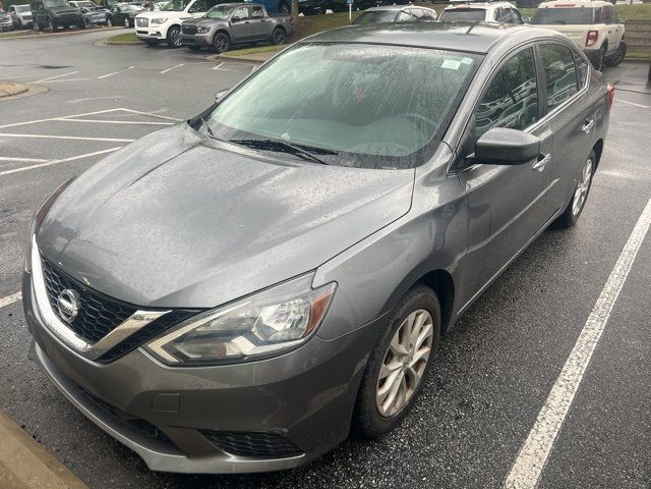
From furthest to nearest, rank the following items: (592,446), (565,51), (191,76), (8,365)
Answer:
(191,76) → (565,51) → (8,365) → (592,446)

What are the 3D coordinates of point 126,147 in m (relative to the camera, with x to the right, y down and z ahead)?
(-1.14, -0.56, 3.12)

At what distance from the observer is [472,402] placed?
2688 millimetres

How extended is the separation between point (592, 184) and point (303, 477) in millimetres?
5013

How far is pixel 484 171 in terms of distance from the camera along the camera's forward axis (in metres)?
2.75

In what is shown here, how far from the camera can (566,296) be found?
3680mm

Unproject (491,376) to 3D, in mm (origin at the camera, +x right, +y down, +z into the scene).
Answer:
(886, 702, 2887)

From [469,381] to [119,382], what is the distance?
177 cm

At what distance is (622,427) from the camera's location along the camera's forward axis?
8.33 ft

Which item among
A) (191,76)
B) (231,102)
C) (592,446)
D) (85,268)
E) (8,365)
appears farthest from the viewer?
(191,76)

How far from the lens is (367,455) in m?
2.34

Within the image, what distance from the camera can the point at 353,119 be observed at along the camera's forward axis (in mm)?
2834

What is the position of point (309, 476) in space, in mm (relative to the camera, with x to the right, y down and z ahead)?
(-65, 953, 2230)

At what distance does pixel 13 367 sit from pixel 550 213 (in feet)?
11.6

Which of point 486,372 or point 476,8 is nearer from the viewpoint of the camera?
point 486,372

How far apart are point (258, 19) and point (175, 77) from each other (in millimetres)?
7915

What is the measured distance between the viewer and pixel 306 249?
2.00 metres

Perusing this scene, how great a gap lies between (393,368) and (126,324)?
1115 mm

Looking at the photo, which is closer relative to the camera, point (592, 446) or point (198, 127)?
point (592, 446)

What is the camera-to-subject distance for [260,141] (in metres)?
2.88

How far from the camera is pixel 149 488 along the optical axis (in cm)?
214

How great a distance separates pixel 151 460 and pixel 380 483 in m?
0.92
